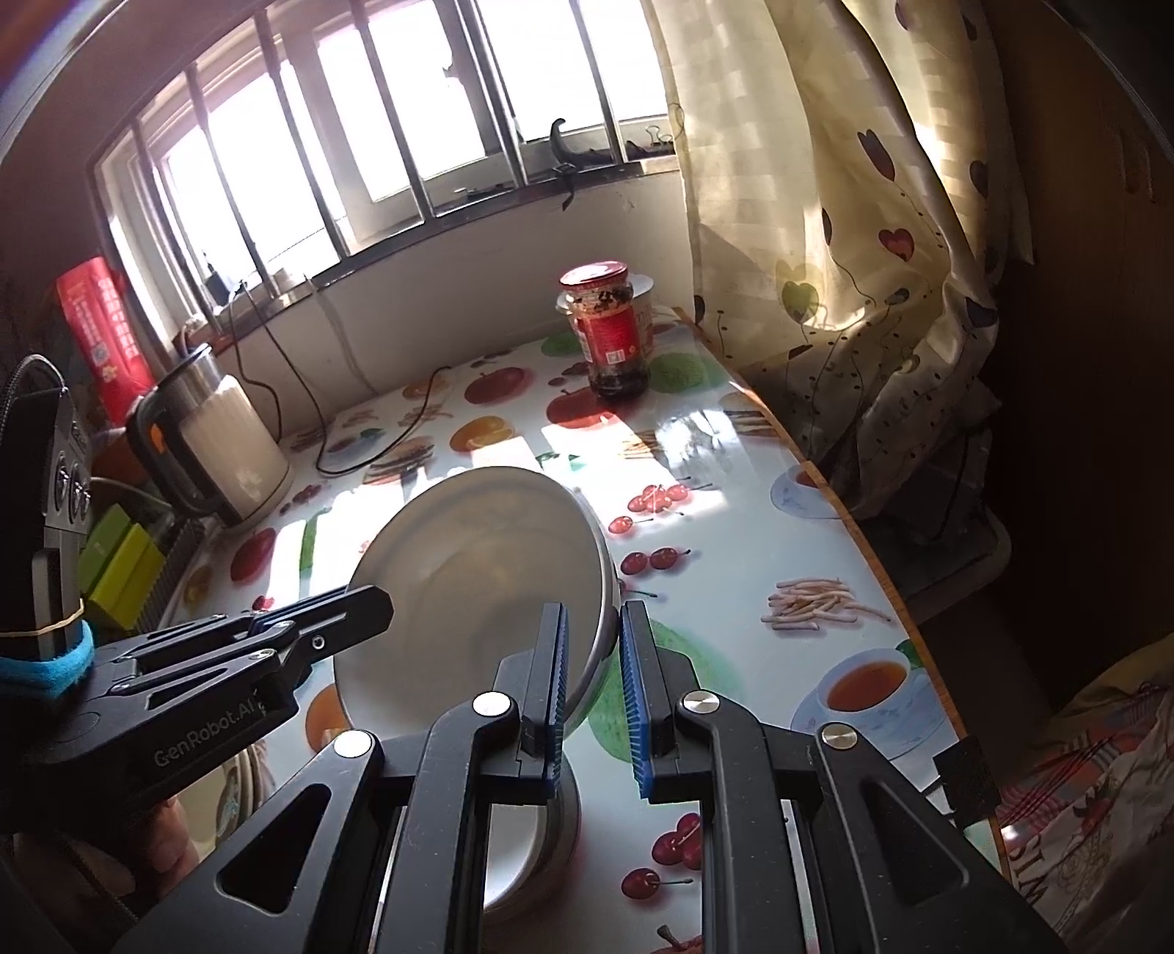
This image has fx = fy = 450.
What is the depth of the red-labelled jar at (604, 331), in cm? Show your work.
Physical size: about 5.9 cm
Edge pixels: (578, 337), (637, 324)
Size in the image = sqrt((637 - 578)^2 + (337 - 324)^2) = 60 px
Depth = focal length * physical size / size in the image = 450 * 5.9 / 60 = 44.2 cm
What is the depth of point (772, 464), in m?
0.341
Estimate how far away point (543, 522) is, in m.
0.163
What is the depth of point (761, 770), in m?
0.058
